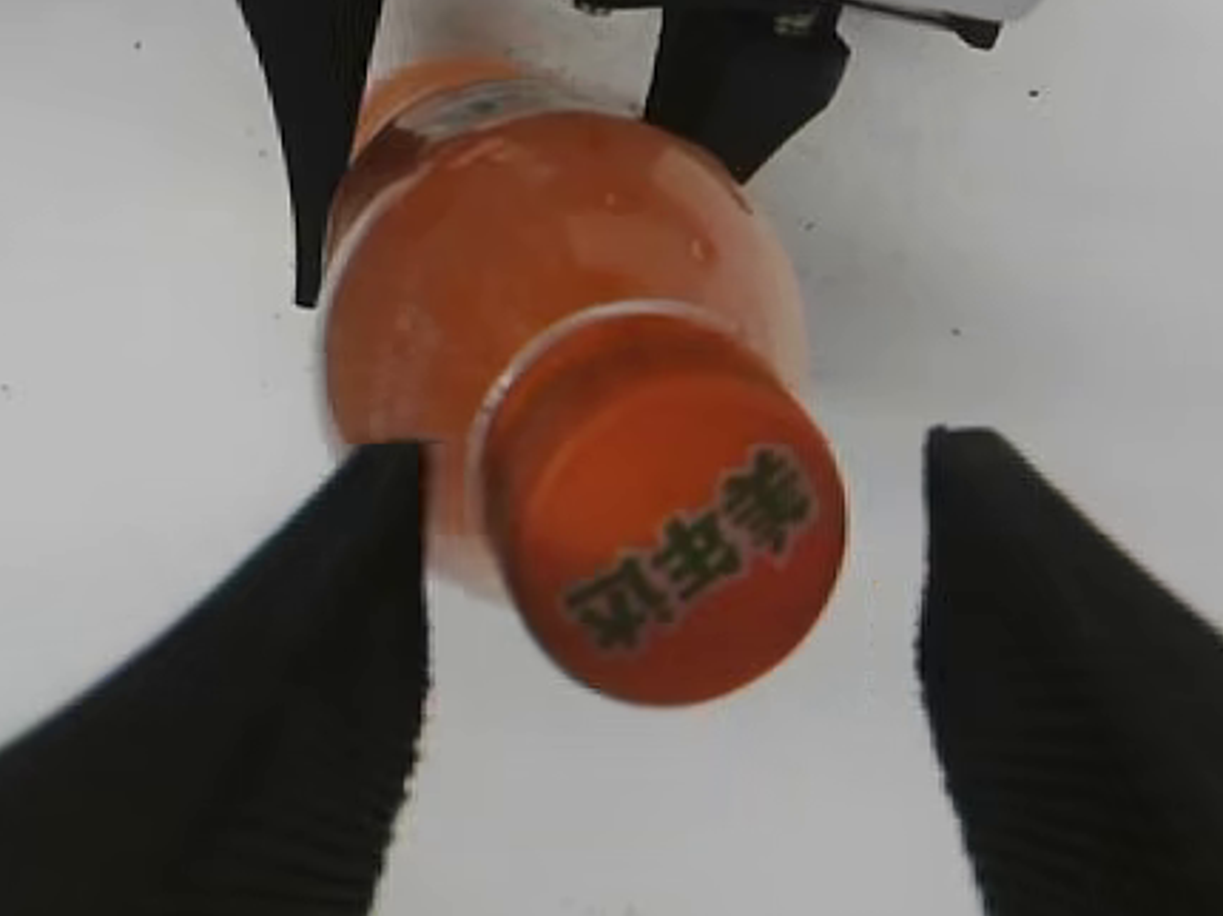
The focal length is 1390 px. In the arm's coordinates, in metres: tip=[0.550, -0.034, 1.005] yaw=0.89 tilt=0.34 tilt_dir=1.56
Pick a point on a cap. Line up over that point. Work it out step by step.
Cap: pixel (664, 536)
Spot straight below the gripper: (684, 547)
Gap right in the image ≈ -0.004 m
Gap up in the image ≈ 0.005 m
Image right, in the arm's axes = (cos(yaw), sin(yaw)) = (cos(0.89), sin(0.89)) = (0.629, 0.777)
Image up, in the arm's axes = (-sin(yaw), cos(yaw)) = (-0.777, 0.629)
Move = gap right × image right + gap up × image up = -0.004 × (0.629, 0.777) + 0.005 × (-0.777, 0.629) = (-0.006, 0.000) m
Target = tip + move = (0.550, -0.034) + (-0.006, 0.000) = (0.544, -0.034) m
Distance to move = √((-0.006)² + 0.000²) = 0.006 m
Already lined up (within 0.02 m)? 0.006 < 0.02, so yes
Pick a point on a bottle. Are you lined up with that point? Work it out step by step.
Bottle: pixel (553, 265)
Spot straight below the gripper: (684, 547)
Gap right in the image ≈ -0.006 m
Gap up in the image ≈ 0.021 m
Image right, in the arm's axes = (cos(yaw), sin(yaw)) = (cos(0.89), sin(0.89)) = (0.629, 0.777)
Image up, in the arm's axes = (-sin(yaw), cos(yaw)) = (-0.777, 0.629)
Move = gap right × image right + gap up × image up = -0.006 × (0.629, 0.777) + 0.021 × (-0.777, 0.629) = (-0.020, 0.009) m
Target = tip + move = (0.550, -0.034) + (-0.020, 0.009) = (0.530, -0.025) m
Distance to move = √((-0.020)² + 0.009²) = 0.022 m
Lined up (within 0.02 m)? 0.022 ≥ 0.02, so no
